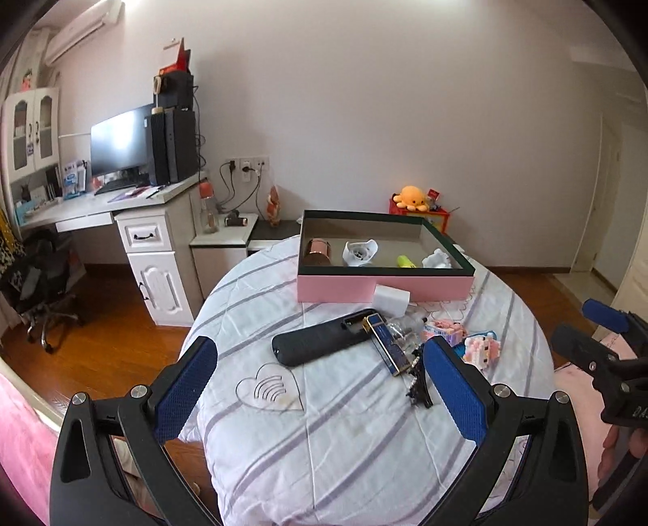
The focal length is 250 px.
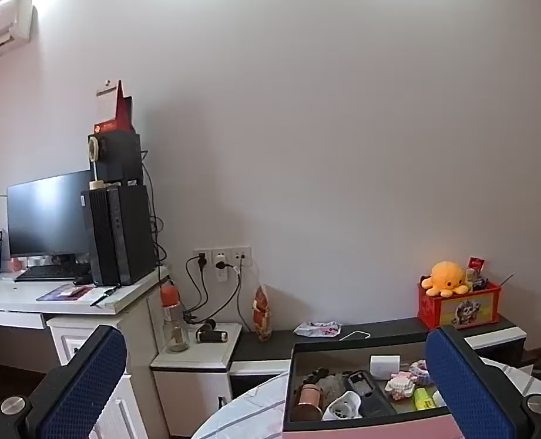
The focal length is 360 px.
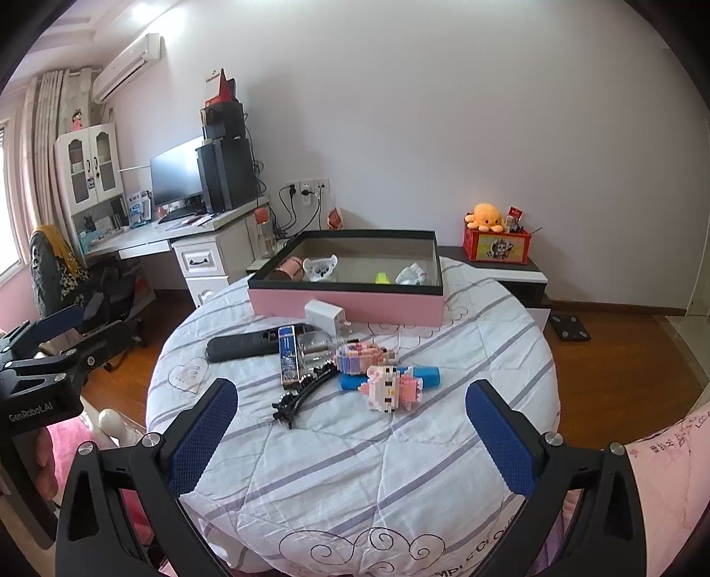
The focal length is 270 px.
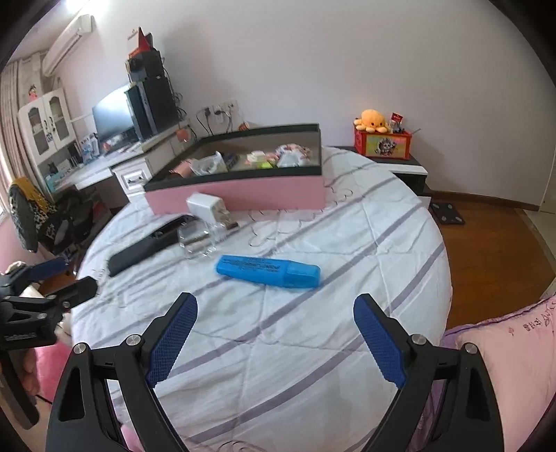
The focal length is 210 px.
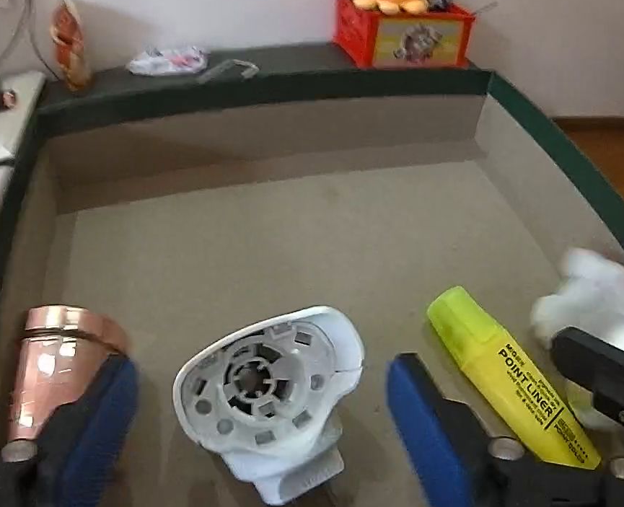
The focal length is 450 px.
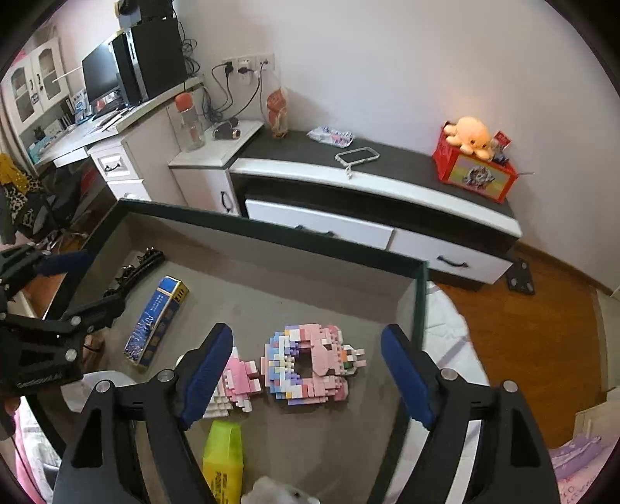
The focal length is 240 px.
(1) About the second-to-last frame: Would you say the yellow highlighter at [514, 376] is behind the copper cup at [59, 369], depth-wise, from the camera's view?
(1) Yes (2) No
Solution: (1)
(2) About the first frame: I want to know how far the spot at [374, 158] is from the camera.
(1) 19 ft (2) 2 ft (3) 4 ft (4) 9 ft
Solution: (3)
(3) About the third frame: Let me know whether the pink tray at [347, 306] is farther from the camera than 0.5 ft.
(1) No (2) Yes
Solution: (2)
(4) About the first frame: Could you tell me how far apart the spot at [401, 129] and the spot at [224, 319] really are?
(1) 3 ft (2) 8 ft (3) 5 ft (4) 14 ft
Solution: (3)
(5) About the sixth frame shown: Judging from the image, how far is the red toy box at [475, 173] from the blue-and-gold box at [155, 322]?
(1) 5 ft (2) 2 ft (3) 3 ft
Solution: (3)
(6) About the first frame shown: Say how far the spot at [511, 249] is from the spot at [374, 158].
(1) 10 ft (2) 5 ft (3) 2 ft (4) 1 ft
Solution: (2)
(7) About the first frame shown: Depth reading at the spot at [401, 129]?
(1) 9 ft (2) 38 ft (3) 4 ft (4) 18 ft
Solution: (3)
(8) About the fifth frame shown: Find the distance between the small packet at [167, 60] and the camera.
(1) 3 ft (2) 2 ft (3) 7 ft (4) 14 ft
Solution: (1)
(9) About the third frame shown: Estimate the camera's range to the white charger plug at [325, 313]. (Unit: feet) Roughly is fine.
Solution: 1 ft.
